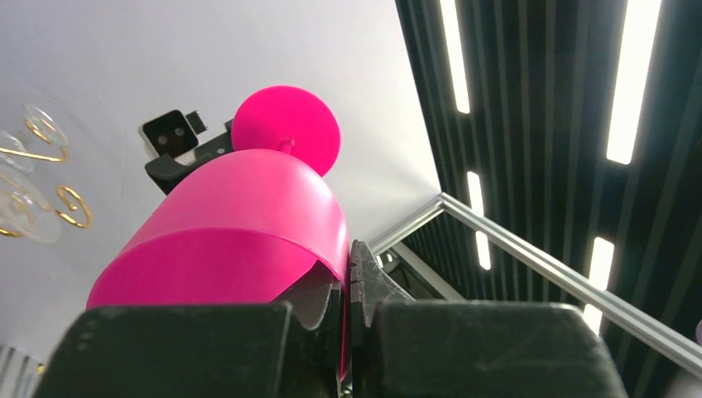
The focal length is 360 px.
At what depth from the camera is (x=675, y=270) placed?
5.969 feet

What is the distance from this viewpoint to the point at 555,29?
166.9 centimetres

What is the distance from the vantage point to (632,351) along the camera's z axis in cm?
230.9

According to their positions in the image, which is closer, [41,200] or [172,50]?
[41,200]

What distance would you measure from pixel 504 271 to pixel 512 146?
1484 millimetres

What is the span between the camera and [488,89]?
2226mm

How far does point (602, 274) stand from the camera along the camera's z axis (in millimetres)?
2231

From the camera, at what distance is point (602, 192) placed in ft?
6.335

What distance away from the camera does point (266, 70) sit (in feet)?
2.103

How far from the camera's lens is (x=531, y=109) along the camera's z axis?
202.1 cm

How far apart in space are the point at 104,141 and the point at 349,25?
1.549ft

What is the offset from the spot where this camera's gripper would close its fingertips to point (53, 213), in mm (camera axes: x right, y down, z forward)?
(-249, -7, 150)

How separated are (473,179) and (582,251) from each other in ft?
2.991

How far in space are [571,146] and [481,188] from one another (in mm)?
971

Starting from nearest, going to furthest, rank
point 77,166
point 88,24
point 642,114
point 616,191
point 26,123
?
point 26,123
point 88,24
point 77,166
point 642,114
point 616,191

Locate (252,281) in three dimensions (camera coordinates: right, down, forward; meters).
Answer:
(-0.043, 0.036, 0.156)

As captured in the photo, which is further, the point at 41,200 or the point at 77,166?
the point at 77,166

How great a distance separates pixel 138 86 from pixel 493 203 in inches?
106.41

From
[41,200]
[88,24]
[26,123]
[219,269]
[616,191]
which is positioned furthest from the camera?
[616,191]

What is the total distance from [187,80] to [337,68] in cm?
27.7

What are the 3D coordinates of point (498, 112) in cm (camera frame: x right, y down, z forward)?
(93.5, -55.0, 225.1)

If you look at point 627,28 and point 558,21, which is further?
point 558,21

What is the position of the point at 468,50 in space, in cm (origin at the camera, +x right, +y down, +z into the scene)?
(72.7, -91.9, 220.3)

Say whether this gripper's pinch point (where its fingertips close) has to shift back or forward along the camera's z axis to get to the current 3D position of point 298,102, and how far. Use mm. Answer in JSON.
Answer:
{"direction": "forward", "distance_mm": 104}

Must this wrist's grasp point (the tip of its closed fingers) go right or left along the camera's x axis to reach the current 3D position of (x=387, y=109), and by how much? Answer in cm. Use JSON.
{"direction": "right", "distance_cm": 8.6}

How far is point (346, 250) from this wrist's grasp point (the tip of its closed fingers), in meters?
0.026

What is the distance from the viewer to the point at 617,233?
1.994m
